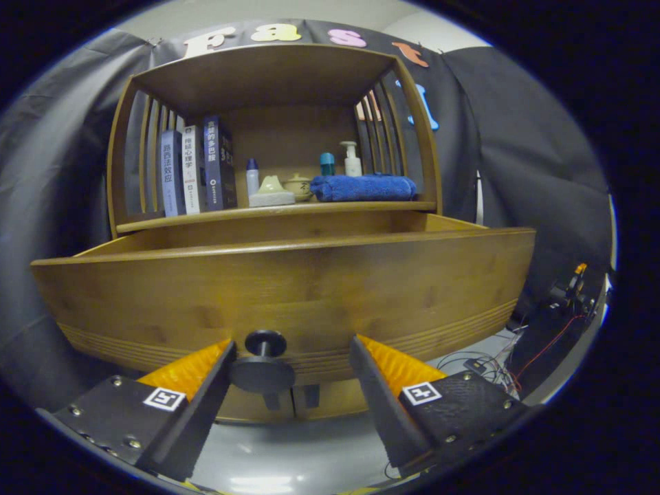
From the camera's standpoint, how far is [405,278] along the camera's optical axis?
136 mm

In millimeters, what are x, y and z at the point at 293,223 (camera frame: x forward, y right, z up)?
(406, -65, 50)

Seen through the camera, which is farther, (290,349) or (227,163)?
(227,163)

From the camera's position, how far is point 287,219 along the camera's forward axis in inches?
15.74

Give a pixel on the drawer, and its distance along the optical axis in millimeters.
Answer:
[287,288], 123 millimeters

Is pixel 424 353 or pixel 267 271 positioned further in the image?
pixel 424 353

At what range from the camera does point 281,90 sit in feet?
1.481

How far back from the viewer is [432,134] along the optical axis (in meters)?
0.314

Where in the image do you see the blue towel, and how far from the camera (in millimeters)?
(363,187), 366 millimeters

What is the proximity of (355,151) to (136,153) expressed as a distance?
0.749 metres

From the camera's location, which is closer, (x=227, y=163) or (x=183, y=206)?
(x=183, y=206)

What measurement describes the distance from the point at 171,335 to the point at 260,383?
0.077 m

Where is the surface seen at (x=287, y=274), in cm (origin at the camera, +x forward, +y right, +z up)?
(12.0, -2.3, -1.7)

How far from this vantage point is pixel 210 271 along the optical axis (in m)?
0.111

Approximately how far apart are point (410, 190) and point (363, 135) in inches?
13.86

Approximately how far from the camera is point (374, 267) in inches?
5.08

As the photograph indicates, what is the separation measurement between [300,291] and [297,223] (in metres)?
0.297

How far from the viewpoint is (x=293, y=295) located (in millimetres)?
124

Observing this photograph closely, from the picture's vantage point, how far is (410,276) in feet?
0.449
